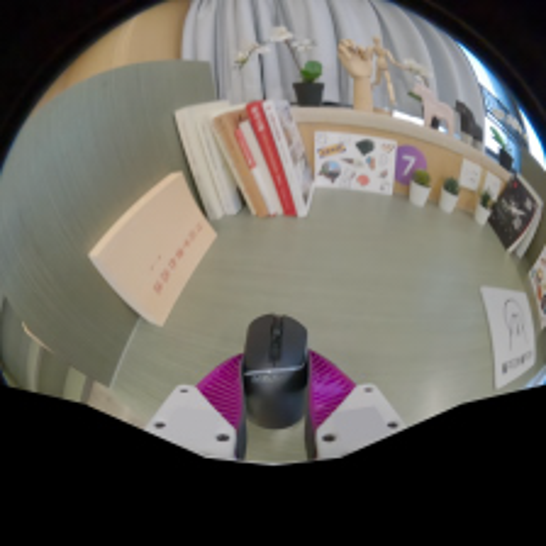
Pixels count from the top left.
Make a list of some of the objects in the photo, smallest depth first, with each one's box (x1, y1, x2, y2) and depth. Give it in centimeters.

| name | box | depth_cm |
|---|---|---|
| white paper card | [88, 173, 217, 327] | 26.3 |
| red book | [246, 100, 297, 217] | 28.3 |
| white book | [263, 100, 314, 217] | 32.1 |
| white book | [176, 107, 224, 219] | 35.5 |
| white book | [239, 119, 283, 214] | 36.7 |
| small potted plant | [410, 168, 431, 207] | 39.0 |
| purple round sign | [395, 146, 427, 185] | 39.3 |
| white book | [193, 100, 241, 214] | 42.4 |
| sticker sheet | [314, 132, 397, 195] | 44.6 |

